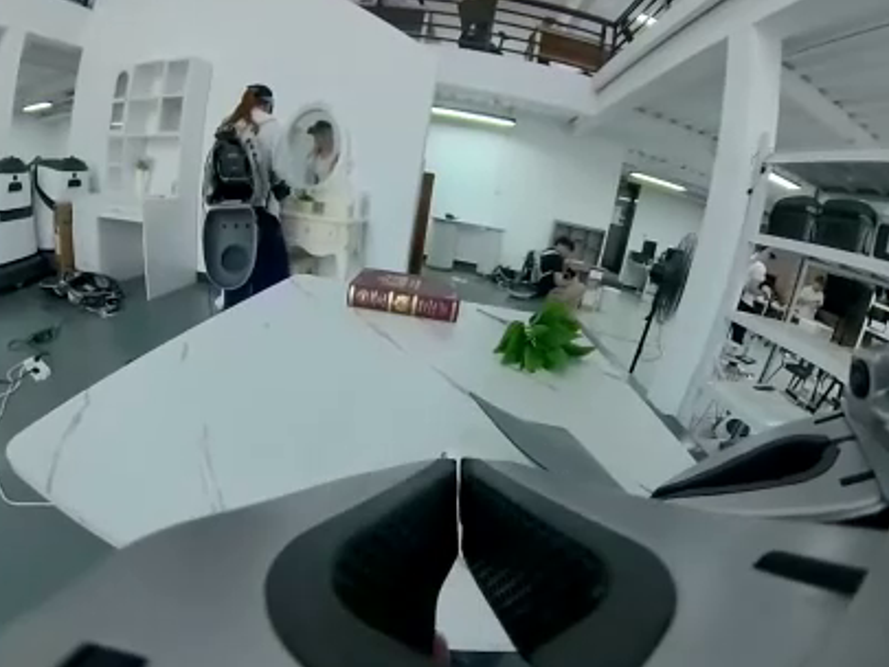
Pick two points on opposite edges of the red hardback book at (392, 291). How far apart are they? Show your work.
True size ≈ 21.6 cm
Edges: (350, 285), (456, 302)
Size in the image = √((456 − 350)² + (302 − 285)²) = 107 px
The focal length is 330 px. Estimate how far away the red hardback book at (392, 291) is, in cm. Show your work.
Distance = focal length × true size / size in the image = 330 × 21.6 / 107 = 66.6 cm
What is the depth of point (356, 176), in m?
2.427
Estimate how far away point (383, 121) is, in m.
2.333
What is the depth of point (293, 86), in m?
2.206
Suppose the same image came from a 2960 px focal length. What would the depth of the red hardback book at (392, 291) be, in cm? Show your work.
Distance = focal length × true size / size in the image = 2960 × 21.6 / 107 = 597.5 cm
